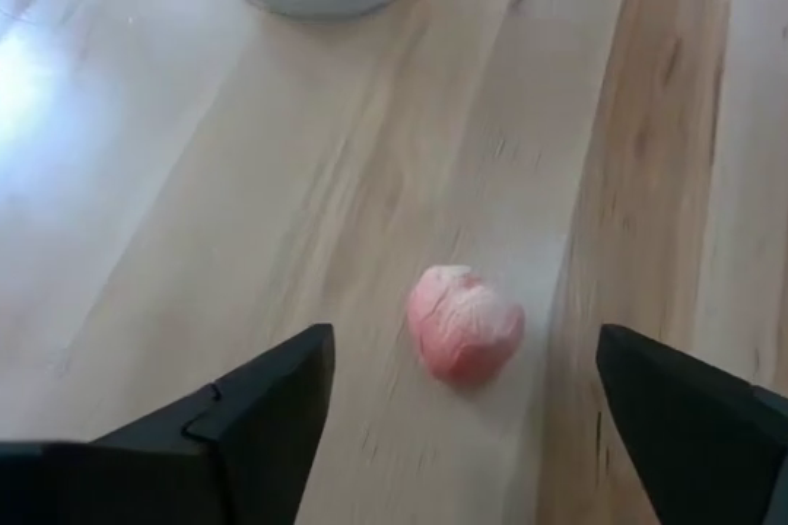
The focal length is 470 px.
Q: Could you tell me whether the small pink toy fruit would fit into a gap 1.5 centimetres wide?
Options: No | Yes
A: No
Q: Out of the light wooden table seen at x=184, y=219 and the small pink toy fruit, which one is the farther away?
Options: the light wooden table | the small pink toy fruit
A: the light wooden table
